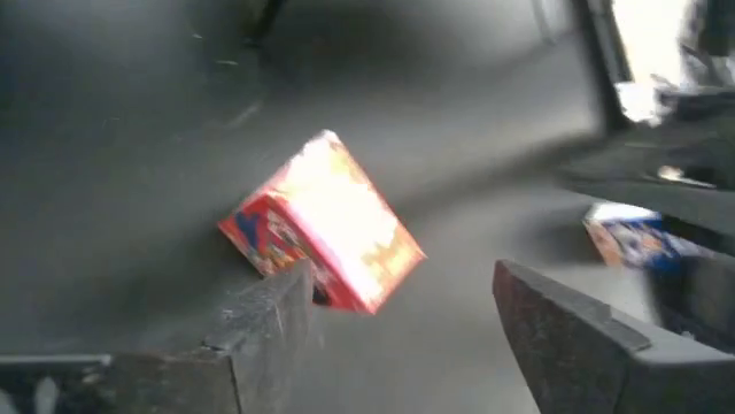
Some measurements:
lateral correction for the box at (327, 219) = Left.
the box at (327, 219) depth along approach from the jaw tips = 50 millimeters.
